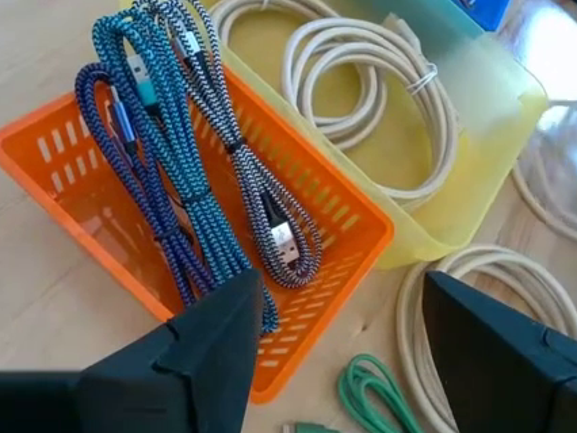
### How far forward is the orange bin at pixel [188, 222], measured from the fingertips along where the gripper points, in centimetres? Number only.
10.7

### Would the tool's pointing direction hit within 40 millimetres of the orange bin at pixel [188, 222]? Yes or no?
no

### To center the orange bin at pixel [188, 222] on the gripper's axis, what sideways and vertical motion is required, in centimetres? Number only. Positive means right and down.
[-6.6, 2.4]

